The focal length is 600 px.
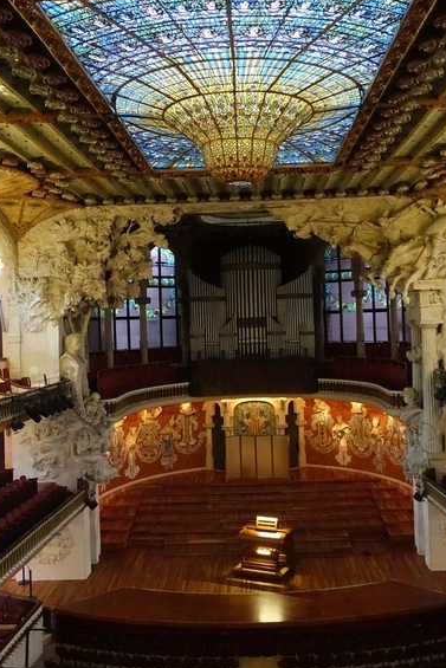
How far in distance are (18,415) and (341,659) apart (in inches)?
331

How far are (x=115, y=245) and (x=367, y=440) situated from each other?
457 inches

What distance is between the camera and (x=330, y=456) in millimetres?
22673

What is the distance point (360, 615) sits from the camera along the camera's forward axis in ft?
43.9

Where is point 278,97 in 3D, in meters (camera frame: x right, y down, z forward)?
(0.74, -3.16, 7.82)

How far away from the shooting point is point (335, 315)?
2187cm

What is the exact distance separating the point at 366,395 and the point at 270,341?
385 cm

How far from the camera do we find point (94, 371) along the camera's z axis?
64.3 ft

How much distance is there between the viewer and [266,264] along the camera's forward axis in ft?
69.6

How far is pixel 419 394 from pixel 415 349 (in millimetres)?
1236

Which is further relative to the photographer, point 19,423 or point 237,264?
point 237,264

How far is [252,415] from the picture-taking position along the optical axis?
2264 cm

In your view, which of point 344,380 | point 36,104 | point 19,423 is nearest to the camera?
point 36,104

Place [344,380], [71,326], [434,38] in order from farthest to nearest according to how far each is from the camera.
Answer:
[344,380] → [71,326] → [434,38]

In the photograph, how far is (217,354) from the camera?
21.0 meters

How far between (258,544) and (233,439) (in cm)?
694

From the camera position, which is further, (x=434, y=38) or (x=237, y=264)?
(x=237, y=264)

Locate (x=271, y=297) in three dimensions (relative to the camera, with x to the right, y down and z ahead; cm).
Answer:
(173, -132, 2121)

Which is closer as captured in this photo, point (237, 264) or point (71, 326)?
point (71, 326)

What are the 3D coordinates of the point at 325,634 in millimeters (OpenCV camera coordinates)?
(2233, 6473, 13219)

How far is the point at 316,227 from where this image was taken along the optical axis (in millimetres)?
15560

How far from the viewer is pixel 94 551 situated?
1699 cm

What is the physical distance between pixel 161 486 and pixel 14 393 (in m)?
8.20
